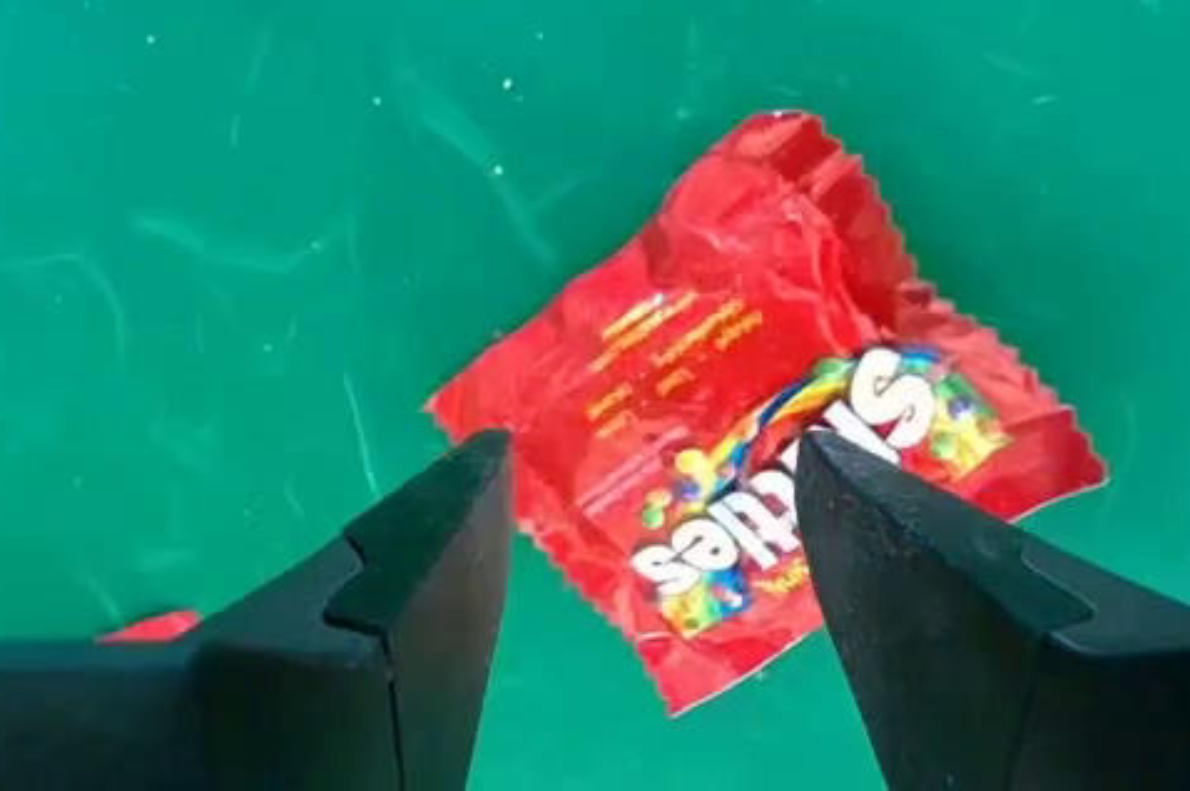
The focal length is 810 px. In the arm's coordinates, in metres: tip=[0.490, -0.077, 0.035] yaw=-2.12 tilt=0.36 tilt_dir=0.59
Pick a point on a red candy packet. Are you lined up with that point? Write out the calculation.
Red candy packet: at (760, 329)
Spot straight below the gripper: (710, 426)
Gap right in the image ≈ 0.007 m
Gap up in the image ≈ 0.016 m
Image right, in the arm's axes = (cos(yaw), sin(yaw)) = (cos(-2.12), sin(-2.12)) = (-0.522, -0.853)
Image up, in the arm's axes = (-sin(yaw), cos(yaw)) = (0.853, -0.522)
Move = gap right × image right + gap up × image up = 0.007 × (-0.522, -0.853) + 0.016 × (0.853, -0.522) = (0.010, -0.014) m
Target = tip + move = (0.490, -0.077) + (0.010, -0.014) = (0.500, -0.091) m
Distance to move = √(0.010² + (-0.014)²) = 0.017 m
Lined up (within 0.02 m)? 0.017 < 0.02, so yes
